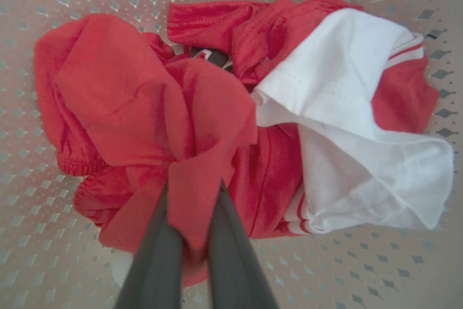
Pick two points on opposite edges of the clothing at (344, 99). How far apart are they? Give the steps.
Actual size ≈ 10.2 cm
Endpoints: (323, 20), (379, 224)
Size in the image = √((379 − 323)² + (224 − 20)²) = 212 px
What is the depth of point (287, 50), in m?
0.101
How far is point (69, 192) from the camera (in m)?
0.165
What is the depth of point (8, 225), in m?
0.113
